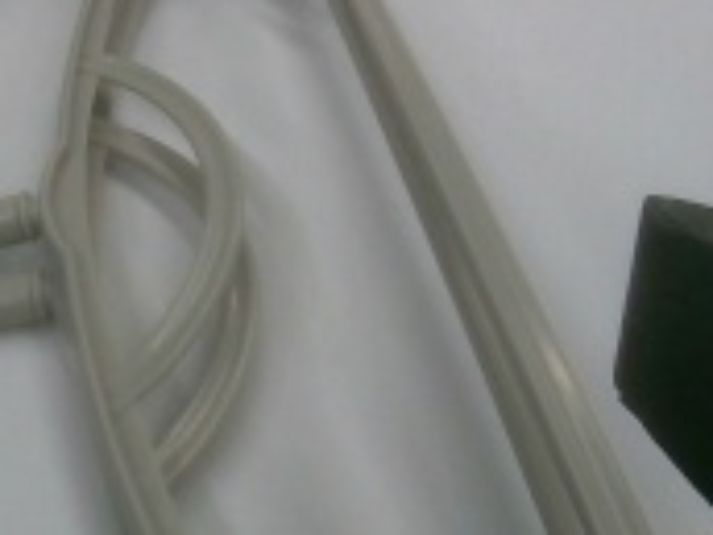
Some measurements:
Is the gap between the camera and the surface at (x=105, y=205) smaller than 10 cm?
Nope.
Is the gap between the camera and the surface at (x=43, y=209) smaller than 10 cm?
Nope.
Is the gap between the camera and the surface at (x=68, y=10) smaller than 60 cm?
Yep.
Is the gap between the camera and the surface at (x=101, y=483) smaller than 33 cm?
Yep.
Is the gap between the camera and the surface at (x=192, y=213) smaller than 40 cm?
Yep.
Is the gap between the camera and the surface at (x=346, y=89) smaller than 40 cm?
Yep.
